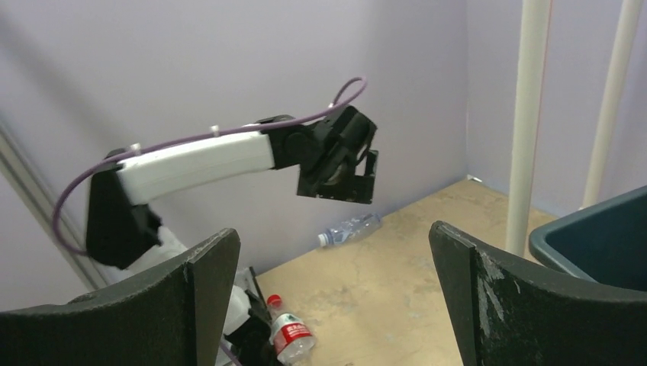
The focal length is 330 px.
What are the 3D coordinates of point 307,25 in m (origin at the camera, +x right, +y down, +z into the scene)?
(-0.046, -0.336, 0.685)

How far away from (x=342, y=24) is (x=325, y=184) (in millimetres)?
422

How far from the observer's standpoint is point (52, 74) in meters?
0.55

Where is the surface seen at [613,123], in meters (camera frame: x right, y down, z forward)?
(0.520, -0.116, 0.599)

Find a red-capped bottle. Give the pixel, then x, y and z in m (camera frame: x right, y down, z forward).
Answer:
(291, 335), at (-0.066, 0.259, 0.573)

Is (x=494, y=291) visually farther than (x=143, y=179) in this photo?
No

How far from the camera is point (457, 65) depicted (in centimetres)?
86.9

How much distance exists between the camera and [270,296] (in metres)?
0.69

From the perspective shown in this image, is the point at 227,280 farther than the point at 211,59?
No

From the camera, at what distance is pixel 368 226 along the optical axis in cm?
86.1

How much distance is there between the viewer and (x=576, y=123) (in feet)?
2.19

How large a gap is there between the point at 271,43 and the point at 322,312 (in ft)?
1.83

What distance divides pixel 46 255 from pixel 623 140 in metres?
1.12

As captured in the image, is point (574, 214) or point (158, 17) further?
point (158, 17)

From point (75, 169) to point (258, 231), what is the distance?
37.8cm

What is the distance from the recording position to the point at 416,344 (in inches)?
22.46

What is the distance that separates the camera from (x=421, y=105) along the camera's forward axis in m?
0.86

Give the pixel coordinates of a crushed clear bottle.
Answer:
(349, 228)

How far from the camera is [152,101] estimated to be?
0.62 m
